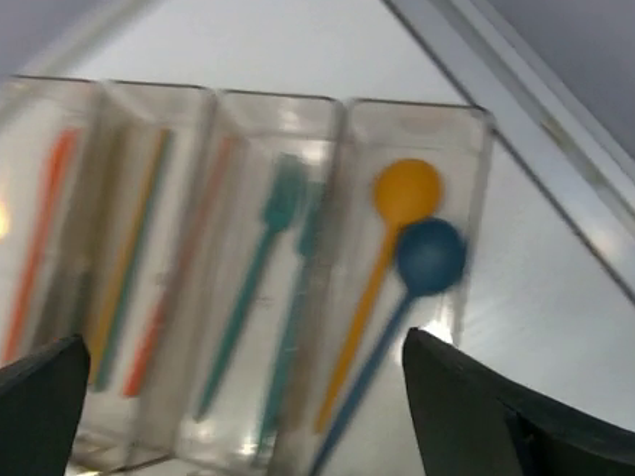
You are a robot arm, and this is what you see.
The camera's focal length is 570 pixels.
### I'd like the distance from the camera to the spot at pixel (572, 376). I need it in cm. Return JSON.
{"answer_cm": 31.2}

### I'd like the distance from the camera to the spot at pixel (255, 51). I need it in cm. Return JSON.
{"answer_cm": 39.8}

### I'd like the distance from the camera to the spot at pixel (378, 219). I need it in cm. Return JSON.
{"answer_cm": 35.1}

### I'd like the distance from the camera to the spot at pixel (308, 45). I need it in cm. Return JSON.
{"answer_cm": 39.0}

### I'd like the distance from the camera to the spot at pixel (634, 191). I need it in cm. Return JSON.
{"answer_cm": 33.7}

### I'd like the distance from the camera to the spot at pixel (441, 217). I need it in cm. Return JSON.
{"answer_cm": 34.3}

